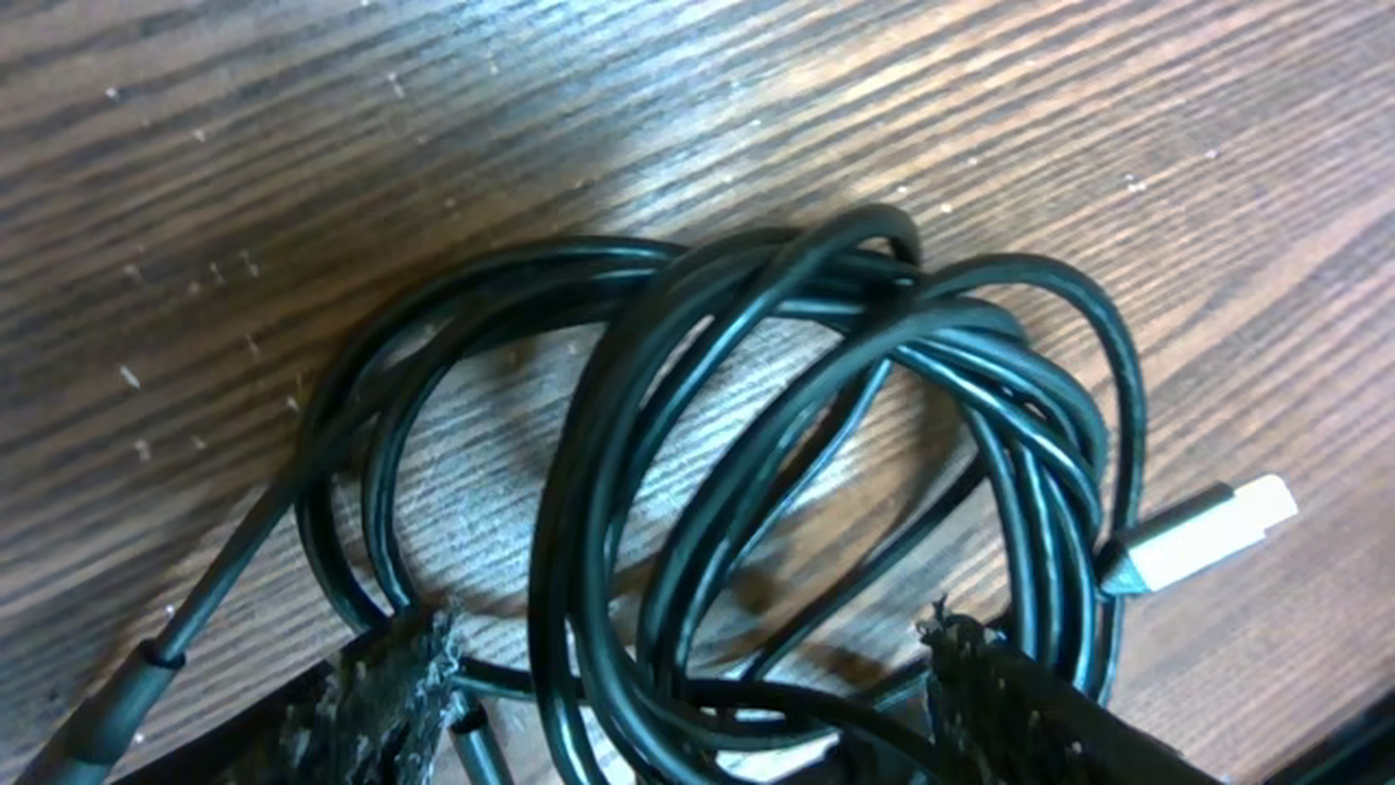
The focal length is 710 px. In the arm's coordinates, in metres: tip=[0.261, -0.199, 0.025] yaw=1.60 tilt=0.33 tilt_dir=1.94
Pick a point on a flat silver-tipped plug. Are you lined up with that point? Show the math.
Flat silver-tipped plug: pixel (1210, 530)
Spot straight below the gripper: (684, 626)
Offset right in the image ≈ 0.089 m
Offset up in the image ≈ 0.003 m
Image right, in the arm's axes = (cos(yaw), sin(yaw)) = (cos(1.60), sin(1.60)) = (-0.029, 1.000)
Image up, in the arm's axes = (-sin(yaw), cos(yaw)) = (-1.000, -0.029)
Move = offset right · image right + offset up · image up = 0.089 · (-0.029, 1.000) + 0.003 · (-1.000, -0.029) = (-0.006, 0.089) m
New position = tip + move = (0.261, -0.199) + (-0.006, 0.089) = (0.255, -0.110) m
Distance to move = √((-0.006)² + 0.089²) = 0.089 m
Lined up (within 0.02 m)? 0.089 ≥ 0.02, so no
